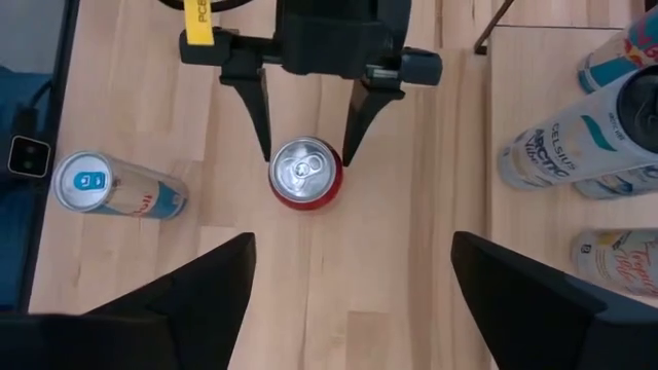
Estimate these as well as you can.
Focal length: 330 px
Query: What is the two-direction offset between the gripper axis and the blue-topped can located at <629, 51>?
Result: right by 24.9 cm, then up by 6.6 cm
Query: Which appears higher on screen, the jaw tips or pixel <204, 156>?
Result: pixel <204, 156>
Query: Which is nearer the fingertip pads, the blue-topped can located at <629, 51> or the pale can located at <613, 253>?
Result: pale can
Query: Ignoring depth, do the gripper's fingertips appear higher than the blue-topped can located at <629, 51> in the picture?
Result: no
